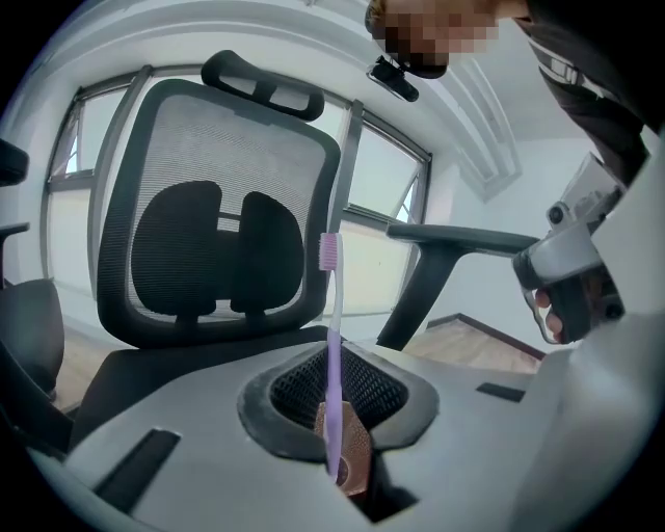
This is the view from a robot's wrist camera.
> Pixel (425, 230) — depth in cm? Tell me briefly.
21.8 centimeters, roughly.
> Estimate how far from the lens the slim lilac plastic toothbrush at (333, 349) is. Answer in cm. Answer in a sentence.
The camera is 10.2 centimeters from the slim lilac plastic toothbrush at (333, 349).
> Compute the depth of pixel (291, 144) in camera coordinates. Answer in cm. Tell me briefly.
Approximately 34.7 centimeters.
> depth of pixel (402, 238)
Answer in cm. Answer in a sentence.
Pixel (402, 238) sits about 25.4 centimeters away.
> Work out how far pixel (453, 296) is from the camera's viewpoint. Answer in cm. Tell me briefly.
About 152.7 centimeters.
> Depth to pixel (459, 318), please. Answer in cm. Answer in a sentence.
I'd estimate 176.4 centimeters.
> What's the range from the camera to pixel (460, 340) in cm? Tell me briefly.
Close to 131.4 centimeters.
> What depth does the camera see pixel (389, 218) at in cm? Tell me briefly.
About 121.9 centimeters from the camera.
